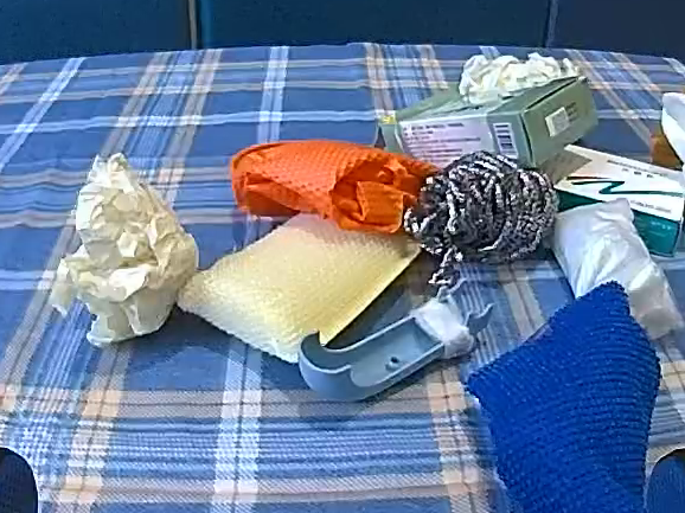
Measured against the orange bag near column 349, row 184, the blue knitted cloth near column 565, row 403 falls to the right in the image.
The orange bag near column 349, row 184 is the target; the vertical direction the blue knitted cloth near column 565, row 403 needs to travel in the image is up.
